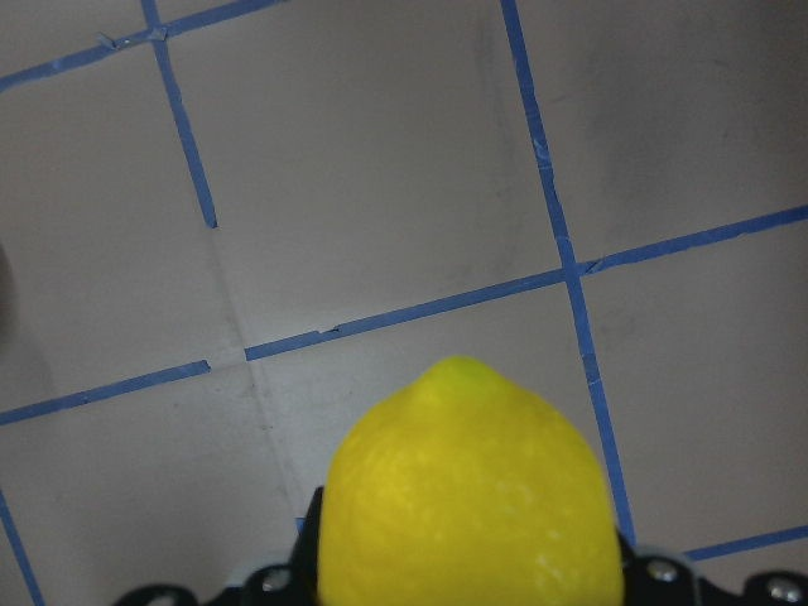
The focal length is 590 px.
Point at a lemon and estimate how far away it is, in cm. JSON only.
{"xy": [467, 495], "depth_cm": 9.7}
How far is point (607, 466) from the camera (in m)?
0.447
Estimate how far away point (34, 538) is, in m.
0.481
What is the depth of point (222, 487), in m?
0.465
